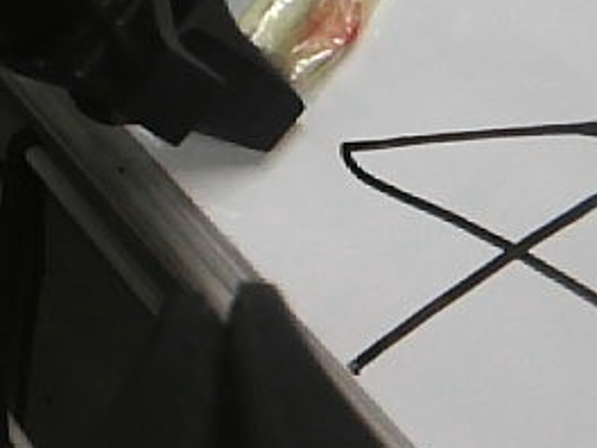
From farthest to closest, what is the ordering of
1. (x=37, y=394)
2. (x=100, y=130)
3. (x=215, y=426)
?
(x=37, y=394) > (x=100, y=130) > (x=215, y=426)

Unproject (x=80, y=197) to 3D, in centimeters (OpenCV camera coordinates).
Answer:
(-10.5, -1.2, 53.1)

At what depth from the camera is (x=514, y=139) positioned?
0.333m

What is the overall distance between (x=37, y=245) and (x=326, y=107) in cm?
29.4

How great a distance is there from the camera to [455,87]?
34.3 cm

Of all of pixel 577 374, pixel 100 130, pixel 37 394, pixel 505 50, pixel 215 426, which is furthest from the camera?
pixel 37 394

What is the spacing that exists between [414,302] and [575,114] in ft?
0.236

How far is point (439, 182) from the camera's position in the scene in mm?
339

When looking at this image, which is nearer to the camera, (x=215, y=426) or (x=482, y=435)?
(x=215, y=426)

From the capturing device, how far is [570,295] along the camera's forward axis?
0.317 meters

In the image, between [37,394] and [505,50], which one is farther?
[37,394]

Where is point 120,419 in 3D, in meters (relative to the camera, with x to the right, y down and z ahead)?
(-0.013, 0.014, 0.083)

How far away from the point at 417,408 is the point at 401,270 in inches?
1.55

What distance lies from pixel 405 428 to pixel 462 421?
0.053 ft

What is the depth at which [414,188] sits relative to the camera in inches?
13.45

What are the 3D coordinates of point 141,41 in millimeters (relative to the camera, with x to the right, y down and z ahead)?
(-41, -48, 287)

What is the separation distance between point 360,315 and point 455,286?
0.030m

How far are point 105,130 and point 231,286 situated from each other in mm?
79

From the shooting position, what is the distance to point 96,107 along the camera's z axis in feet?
0.998

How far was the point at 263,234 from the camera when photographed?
0.358m

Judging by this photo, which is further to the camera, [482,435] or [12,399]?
[12,399]

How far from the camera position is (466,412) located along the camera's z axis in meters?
0.321

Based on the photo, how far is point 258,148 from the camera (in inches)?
13.73
